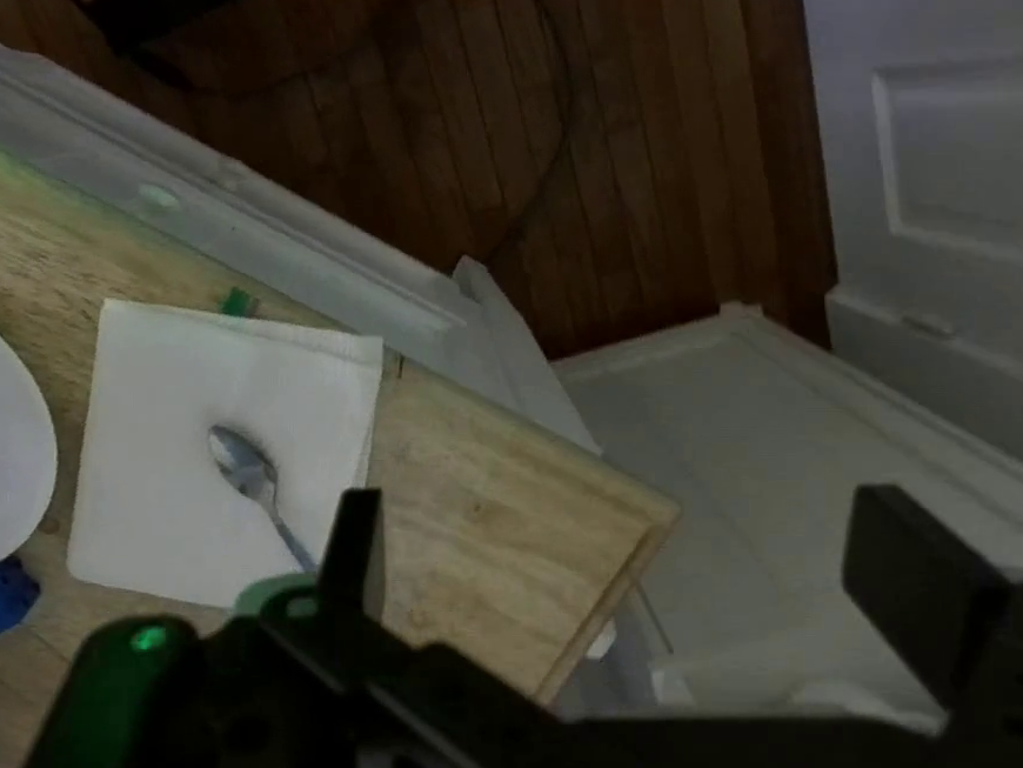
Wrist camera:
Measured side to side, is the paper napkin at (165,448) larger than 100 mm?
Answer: Yep
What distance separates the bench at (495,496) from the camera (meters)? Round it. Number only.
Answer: 0.50
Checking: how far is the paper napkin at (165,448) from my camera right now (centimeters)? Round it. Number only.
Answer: 47
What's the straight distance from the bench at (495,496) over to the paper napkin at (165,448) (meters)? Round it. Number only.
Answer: 0.19
